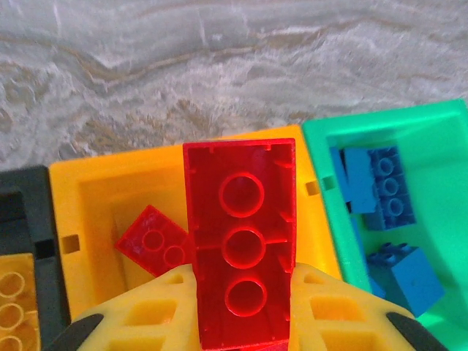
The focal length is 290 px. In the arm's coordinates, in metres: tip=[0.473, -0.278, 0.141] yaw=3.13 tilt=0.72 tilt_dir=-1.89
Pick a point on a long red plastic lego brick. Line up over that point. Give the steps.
Long red plastic lego brick: pixel (240, 234)
Going straight down, the gripper lands at: (241, 283)
Error right in the picture ≈ -0.003 m
Error up in the picture ≈ 0.015 m
Picture right, in the arm's axes = (cos(yaw), sin(yaw)) = (cos(3.13), sin(3.13)) = (-1.000, 0.012)
Picture up, in the arm's axes = (-sin(yaw), cos(yaw)) = (-0.012, -1.000)
Move = error right * picture right + error up * picture up = -0.003 * (-1.000, 0.012) + 0.015 * (-0.012, -1.000) = (0.003, -0.015) m
Target = tip + move = (0.473, -0.278) + (0.003, -0.015) = (0.476, -0.293) m
Length of the move = sqrt(0.003^2 + (-0.015)^2) = 0.015 m
Lined up to begin with (within 0.02 m)? 0.015 < 0.02, so yes
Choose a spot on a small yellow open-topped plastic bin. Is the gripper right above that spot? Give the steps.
Small yellow open-topped plastic bin: pixel (88, 194)
Going straight down, the gripper lands at: (241, 283)
Error right in the picture ≈ -0.061 m
Error up in the picture ≈ 0.034 m
Picture right, in the arm's axes = (cos(yaw), sin(yaw)) = (cos(3.13), sin(3.13)) = (-1.000, 0.012)
Picture up, in the arm's axes = (-sin(yaw), cos(yaw)) = (-0.012, -1.000)
Move = error right * picture right + error up * picture up = -0.061 * (-1.000, 0.012) + 0.034 * (-0.012, -1.000) = (0.061, -0.035) m
Target = tip + move = (0.473, -0.278) + (0.061, -0.035) = (0.534, -0.313) m
Length of the move = sqrt(0.061^2 + (-0.035)^2) = 0.070 m
Lined up (within 0.02 m)? 0.070 >= 0.02, so no
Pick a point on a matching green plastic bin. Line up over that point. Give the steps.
Matching green plastic bin: pixel (322, 142)
Going straight down, the gripper lands at: (241, 283)
Error right in the picture ≈ 0.053 m
Error up in the picture ≈ 0.065 m
Picture right, in the arm's axes = (cos(yaw), sin(yaw)) = (cos(3.13), sin(3.13)) = (-1.000, 0.012)
Picture up, in the arm's axes = (-sin(yaw), cos(yaw)) = (-0.012, -1.000)
Move = error right * picture right + error up * picture up = 0.053 * (-1.000, 0.012) + 0.065 * (-0.012, -1.000) = (-0.054, -0.064) m
Target = tip + move = (0.473, -0.278) + (-0.054, -0.064) = (0.419, -0.342) m
Length of the move = sqrt((-0.054)^2 + (-0.064)^2) = 0.084 m
Lined up to begin with (within 0.02 m)? 0.084 >= 0.02, so no
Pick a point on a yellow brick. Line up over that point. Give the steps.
Yellow brick: pixel (14, 292)
Going straight down, the gripper lands at: (241, 283)
Error right in the picture ≈ -0.102 m
Error up in the picture ≈ -0.013 m
Picture right, in the arm's axes = (cos(yaw), sin(yaw)) = (cos(3.13), sin(3.13)) = (-1.000, 0.012)
Picture up, in the arm's axes = (-sin(yaw), cos(yaw)) = (-0.012, -1.000)
Move = error right * picture right + error up * picture up = -0.102 * (-1.000, 0.012) + (-0.013) * (-0.012, -1.000) = (0.102, 0.012) m
Target = tip + move = (0.473, -0.278) + (0.102, 0.012) = (0.575, -0.266) m
Length of the move = sqrt(0.102^2 + 0.012^2) = 0.103 m
Lined up to begin with (within 0.02 m)? 0.103 >= 0.02, so no
